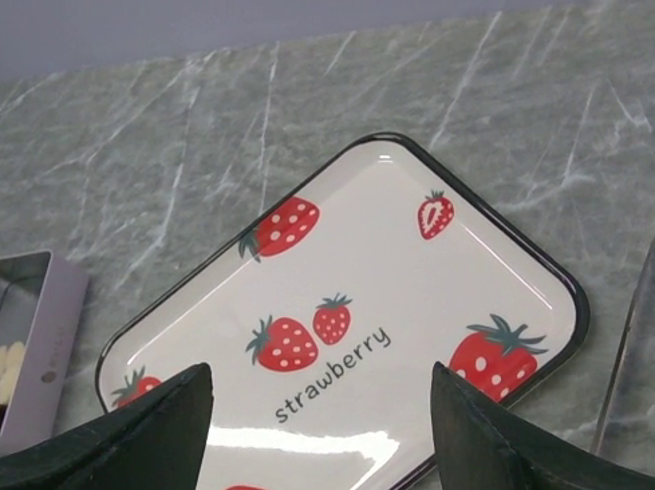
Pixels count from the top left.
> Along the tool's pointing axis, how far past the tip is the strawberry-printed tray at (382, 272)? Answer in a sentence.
The fingertips would draw even with the strawberry-printed tray after a forward move of 22.2 cm.
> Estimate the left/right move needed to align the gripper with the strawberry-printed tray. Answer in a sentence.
The lateral move that lines the hand up with the strawberry-printed tray is 4.1 cm to the right.
